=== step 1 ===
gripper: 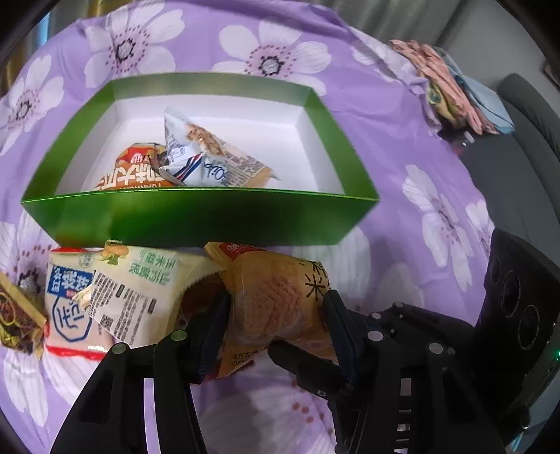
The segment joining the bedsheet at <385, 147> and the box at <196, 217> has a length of 37.0 cm.
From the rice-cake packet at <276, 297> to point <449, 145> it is 72.8 cm.
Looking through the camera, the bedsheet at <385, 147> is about 34.4 cm away.
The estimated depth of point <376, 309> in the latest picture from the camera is 17.6 cm.
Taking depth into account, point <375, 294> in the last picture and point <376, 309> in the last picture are 1.5 cm apart.
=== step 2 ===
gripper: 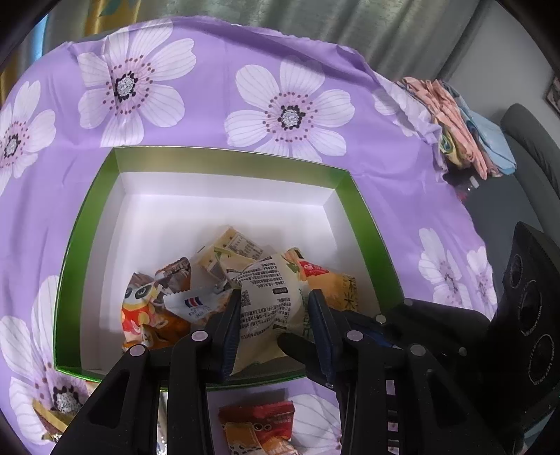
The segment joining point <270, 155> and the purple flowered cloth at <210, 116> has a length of 18.4 cm.
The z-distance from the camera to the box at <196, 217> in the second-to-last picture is 12.6 cm.
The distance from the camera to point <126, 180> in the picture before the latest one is 11.5 cm.
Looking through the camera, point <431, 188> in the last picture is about 49.5 cm away.
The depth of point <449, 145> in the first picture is 47.1 cm.
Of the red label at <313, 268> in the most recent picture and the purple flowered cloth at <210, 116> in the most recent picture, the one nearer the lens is the red label.
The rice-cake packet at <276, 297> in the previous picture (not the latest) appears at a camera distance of 10.8 cm.
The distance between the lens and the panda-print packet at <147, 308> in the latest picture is 11.6 cm.
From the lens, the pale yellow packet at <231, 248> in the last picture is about 19.8 cm away.
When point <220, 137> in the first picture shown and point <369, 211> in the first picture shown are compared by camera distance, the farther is point <220, 137> in the first picture shown.
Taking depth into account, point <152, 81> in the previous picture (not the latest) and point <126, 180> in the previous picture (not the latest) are 17.1 cm apart.
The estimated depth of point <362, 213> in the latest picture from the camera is 22.2 cm.
